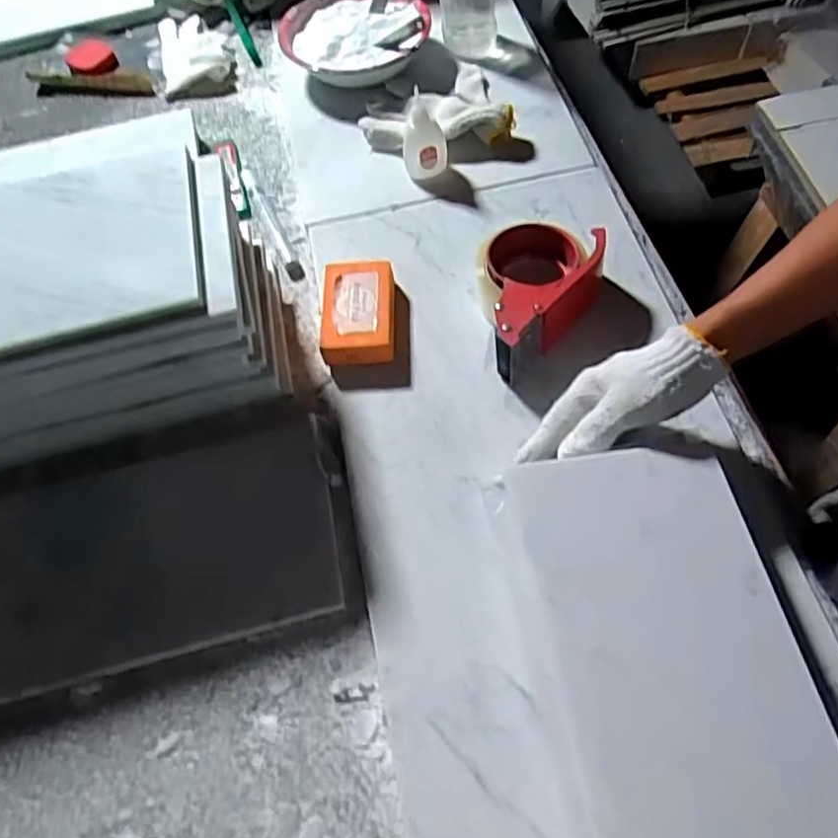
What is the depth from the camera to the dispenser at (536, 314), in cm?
59.4
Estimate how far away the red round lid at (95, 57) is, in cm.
84.3
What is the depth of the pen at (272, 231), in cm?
69.2
